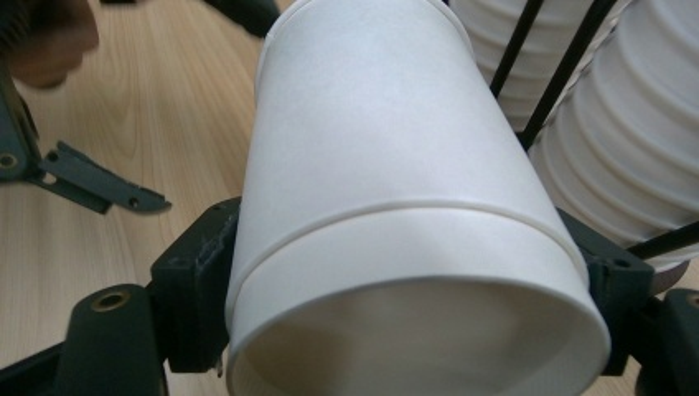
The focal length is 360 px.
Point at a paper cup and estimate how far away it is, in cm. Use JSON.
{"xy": [422, 243], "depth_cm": 4.9}
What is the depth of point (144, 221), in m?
0.220
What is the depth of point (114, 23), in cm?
32.4
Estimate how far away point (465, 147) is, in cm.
6.2
